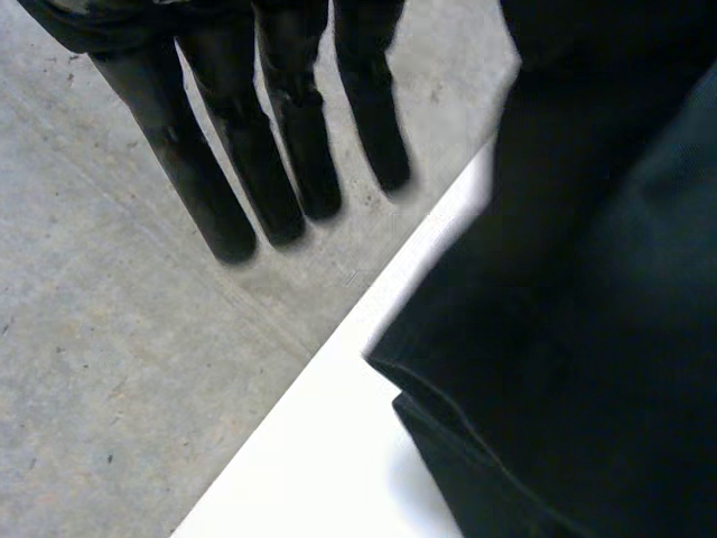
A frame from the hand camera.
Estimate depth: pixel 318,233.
Roughly 56.0 cm
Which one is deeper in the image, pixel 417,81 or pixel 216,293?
Pixel 417,81
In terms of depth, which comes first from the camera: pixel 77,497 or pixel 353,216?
Pixel 77,497
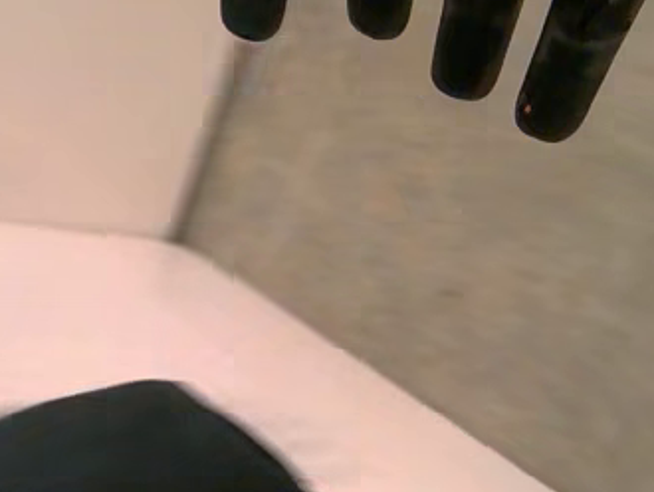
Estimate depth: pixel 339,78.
Roughly 81.2 cm
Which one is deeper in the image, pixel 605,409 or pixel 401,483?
Pixel 605,409
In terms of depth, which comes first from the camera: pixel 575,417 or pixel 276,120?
Pixel 575,417
